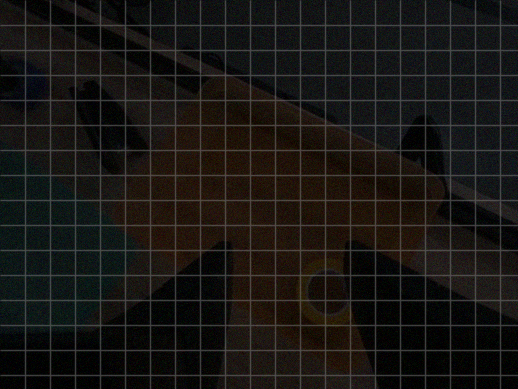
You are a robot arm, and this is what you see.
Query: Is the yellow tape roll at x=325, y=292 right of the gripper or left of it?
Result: Right
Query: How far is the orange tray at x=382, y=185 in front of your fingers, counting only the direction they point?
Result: Approx. 25.4 cm
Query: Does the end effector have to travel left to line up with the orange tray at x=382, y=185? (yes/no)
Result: No
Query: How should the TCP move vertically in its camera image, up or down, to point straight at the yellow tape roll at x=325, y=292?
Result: Down
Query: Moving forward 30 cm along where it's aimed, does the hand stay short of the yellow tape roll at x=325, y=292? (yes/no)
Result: No
